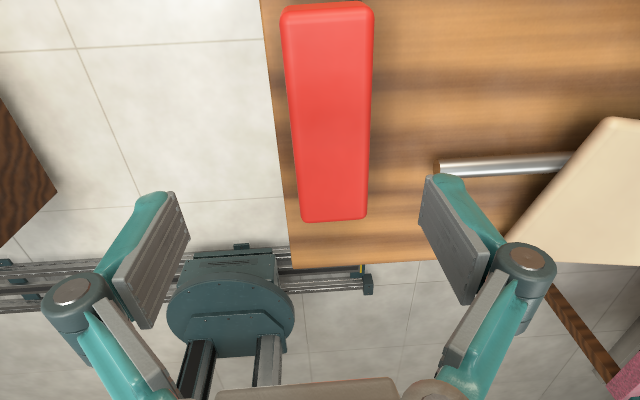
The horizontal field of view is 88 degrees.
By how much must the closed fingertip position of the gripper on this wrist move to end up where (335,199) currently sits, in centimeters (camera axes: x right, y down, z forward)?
(1.8, -0.3, 9.8)

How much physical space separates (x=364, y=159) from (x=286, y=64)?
0.076 meters

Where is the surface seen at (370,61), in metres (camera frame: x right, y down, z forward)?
(0.028, -0.076, 0.183)

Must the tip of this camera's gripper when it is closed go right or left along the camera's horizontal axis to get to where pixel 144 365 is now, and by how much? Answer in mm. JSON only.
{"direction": "left", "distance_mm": 31}

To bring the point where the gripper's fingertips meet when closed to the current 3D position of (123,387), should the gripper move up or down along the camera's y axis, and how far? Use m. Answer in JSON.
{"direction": "down", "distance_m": 0.039}

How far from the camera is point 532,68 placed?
0.731 ft

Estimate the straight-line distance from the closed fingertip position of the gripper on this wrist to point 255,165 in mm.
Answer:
965

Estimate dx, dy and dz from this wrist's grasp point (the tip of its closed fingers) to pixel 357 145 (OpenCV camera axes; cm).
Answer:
(3.0, -3.7, 7.4)

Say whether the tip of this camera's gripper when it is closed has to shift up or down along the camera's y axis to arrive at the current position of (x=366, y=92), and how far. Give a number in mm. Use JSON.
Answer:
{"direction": "up", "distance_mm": 64}

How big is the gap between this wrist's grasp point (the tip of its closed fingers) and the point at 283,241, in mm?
1155

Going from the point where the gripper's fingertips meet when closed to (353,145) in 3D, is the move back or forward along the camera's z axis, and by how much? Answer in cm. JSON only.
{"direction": "forward", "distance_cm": 7.4}

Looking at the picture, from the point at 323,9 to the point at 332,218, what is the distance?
0.133 meters

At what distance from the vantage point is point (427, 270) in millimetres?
1415

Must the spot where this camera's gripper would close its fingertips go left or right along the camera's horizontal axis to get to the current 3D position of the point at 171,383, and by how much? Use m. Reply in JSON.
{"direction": "left", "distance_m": 0.027}

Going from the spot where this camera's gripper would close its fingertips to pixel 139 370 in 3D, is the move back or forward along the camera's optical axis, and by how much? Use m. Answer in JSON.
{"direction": "back", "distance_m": 0.065}

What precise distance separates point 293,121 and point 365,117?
0.142 feet

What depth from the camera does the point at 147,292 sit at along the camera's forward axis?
10.4cm

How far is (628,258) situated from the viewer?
32.3 cm

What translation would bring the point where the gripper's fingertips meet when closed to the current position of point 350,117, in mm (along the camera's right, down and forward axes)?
(25, -52, 63)

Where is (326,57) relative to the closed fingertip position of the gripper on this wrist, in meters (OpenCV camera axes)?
(0.010, -0.079, 0.042)
